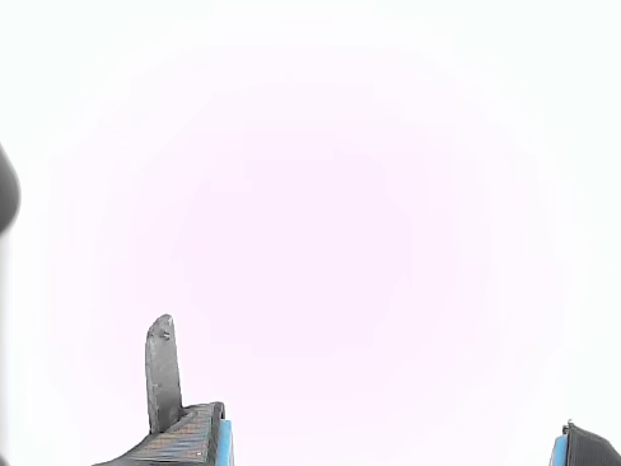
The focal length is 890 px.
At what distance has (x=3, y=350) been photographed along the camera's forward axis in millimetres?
292

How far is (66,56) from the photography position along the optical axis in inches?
13.55

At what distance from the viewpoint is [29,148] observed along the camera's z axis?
32.6cm

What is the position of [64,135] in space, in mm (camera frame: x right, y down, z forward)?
(-95, -38, 327)

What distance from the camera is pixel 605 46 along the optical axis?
0.34 metres

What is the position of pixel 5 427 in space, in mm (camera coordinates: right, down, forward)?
(-105, 66, 280)

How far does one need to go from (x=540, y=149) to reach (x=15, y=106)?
0.21 meters

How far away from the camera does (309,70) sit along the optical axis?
1.113 feet

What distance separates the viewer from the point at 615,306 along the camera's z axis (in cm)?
29.1

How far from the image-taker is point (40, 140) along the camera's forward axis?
0.33 metres

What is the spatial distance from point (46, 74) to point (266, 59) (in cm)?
9.1

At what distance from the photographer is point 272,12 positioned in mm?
353

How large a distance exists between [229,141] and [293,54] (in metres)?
0.05

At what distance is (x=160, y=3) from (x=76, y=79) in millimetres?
50

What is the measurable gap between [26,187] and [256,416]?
0.412 ft

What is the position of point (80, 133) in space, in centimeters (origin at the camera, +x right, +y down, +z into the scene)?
(-8.8, -3.9, 32.7)

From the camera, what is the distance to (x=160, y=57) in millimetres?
342

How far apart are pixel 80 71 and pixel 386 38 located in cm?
12.4
